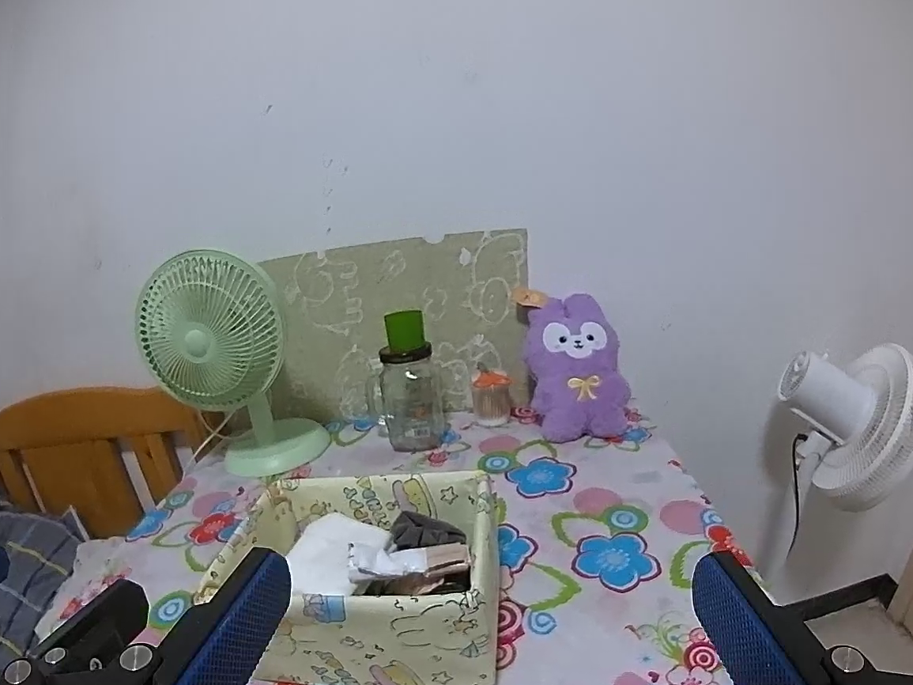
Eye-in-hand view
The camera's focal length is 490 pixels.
- If this photo were rotated 90 degrees counterclockwise, would the white floor fan be above or below the purple plush rabbit?
= above
- Looking at this photo, which side of the white floor fan holds the purple plush rabbit, right or left?
= left
